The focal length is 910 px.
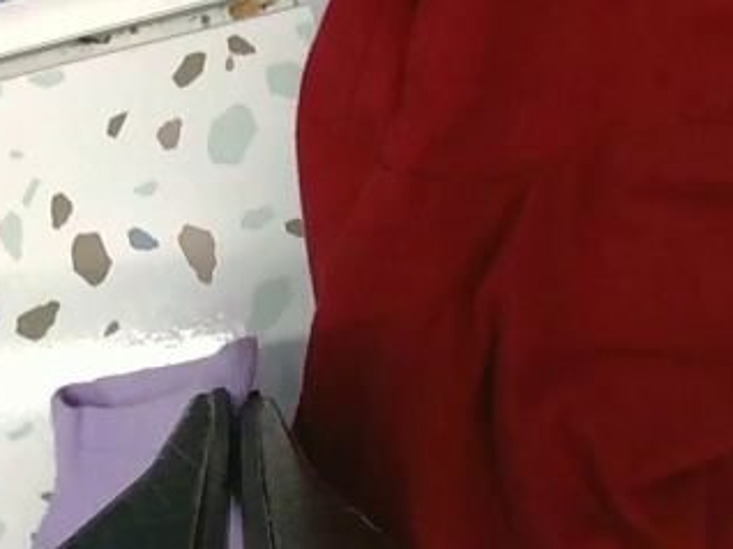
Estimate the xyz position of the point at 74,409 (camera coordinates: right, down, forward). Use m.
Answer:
(-0.101, 0.047, 0.304)

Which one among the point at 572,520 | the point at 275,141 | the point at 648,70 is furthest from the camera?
the point at 275,141

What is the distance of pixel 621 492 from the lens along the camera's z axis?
167 mm

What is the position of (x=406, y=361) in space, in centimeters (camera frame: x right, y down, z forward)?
(0.7, 1.7, 17.5)

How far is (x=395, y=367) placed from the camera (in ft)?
0.575

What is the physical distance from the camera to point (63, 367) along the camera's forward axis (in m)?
0.313

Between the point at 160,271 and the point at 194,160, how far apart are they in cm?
4.0

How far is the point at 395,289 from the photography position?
0.176 m

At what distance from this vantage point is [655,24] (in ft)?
0.627

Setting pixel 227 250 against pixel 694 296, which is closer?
pixel 694 296

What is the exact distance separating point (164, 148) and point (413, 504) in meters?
0.181

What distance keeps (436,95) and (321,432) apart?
6.9 cm

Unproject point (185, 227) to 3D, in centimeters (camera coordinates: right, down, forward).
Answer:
(-6.2, -1.6, 30.7)

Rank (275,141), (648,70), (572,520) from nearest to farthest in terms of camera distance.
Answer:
(572,520), (648,70), (275,141)

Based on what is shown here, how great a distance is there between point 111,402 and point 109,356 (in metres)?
0.018

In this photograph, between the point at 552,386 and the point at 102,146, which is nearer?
the point at 552,386

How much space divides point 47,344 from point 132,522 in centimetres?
24.3

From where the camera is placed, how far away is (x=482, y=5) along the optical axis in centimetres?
18.0

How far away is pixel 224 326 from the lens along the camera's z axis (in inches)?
11.99

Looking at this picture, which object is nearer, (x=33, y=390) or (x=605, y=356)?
(x=605, y=356)

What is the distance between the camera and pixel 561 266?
0.601ft

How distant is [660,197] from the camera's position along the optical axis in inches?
7.42

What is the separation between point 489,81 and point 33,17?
0.205 metres
